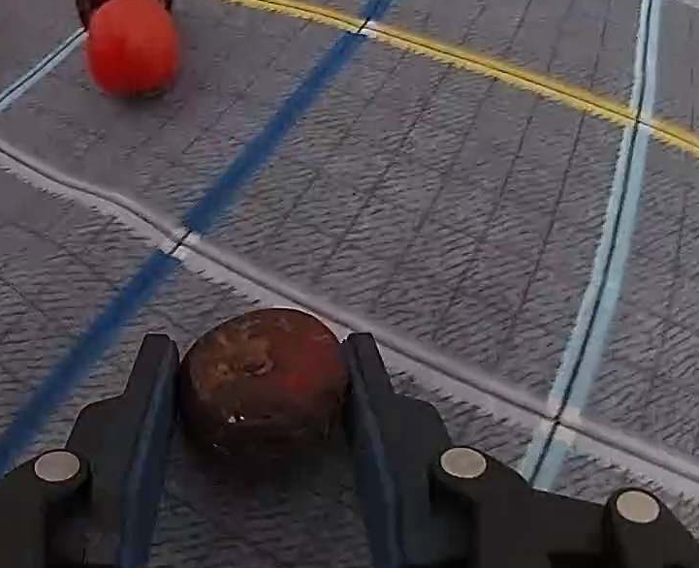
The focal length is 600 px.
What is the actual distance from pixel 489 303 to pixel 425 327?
0.017 meters

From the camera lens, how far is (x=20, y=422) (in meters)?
0.123

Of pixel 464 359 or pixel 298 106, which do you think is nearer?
pixel 464 359

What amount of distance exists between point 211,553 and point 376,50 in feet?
0.539

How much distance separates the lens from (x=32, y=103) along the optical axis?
0.601 feet

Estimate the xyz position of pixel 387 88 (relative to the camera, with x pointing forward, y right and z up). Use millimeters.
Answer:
(185, 13, 62)

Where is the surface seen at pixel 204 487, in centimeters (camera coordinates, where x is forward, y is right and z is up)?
(11.9, -2.9, -4.4)

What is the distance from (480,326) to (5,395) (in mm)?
115

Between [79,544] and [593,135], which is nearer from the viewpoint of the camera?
[79,544]

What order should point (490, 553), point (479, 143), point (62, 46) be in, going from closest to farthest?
point (490, 553) < point (479, 143) < point (62, 46)

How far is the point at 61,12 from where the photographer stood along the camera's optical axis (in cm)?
21.6

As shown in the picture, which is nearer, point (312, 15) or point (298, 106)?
point (298, 106)

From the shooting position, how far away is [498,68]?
19.1 centimetres

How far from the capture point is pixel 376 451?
0.088m

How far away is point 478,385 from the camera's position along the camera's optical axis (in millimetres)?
132

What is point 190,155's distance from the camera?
0.552ft

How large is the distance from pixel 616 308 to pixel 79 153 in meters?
0.162

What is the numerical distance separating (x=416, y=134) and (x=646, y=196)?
0.073 m

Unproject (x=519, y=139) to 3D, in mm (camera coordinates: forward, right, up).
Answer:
(173, 53, 42)

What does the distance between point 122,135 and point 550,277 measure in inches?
5.26

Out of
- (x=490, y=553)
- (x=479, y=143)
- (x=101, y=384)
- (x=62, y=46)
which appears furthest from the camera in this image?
(x=62, y=46)

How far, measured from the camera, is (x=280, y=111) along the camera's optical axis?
0.179 m

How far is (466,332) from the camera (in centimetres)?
13.9
